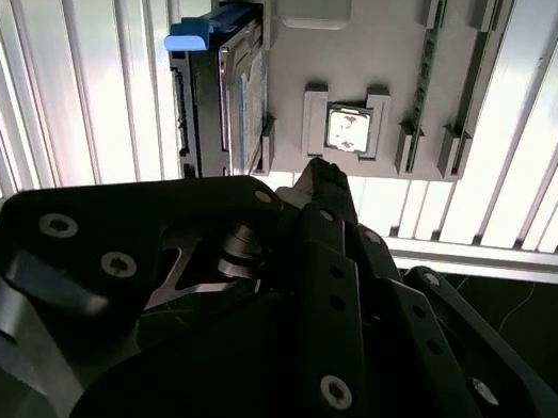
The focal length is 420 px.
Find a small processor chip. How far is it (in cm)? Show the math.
Pixel: (347, 128)
Endpoints: (345, 150), (350, 106)
Apparent size = sqrt((350 - 345)^2 + (150 - 106)^2) = 44 px
Actual size ≈ 3.5 cm
Depth = focal length * actual size / apparent size = 420 * 3.5 / 44 = 33.4 cm
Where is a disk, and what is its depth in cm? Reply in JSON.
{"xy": [221, 82], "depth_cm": 18.2}
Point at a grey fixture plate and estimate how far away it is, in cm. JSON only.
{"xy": [380, 60], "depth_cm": 31.2}
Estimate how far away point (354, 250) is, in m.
0.12
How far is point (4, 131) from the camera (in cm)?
36.9
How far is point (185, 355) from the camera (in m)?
0.07
